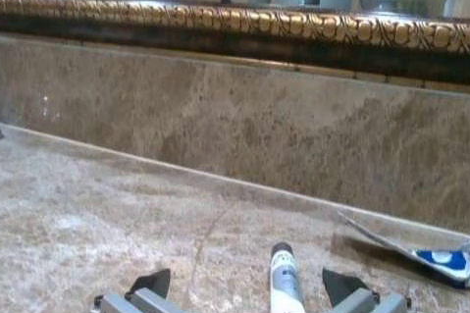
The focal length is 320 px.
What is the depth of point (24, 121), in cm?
58.6
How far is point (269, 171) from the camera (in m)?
0.44
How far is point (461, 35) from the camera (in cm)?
33.1
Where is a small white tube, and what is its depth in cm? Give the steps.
Position in the image: (283, 276)
Edges: (270, 278), (297, 278)
Size in the image = 297 - 270 = 27 px
Real size: about 2.2 cm
Depth = focal length * real size / size in the image = 320 * 2.2 / 27 = 26.1 cm
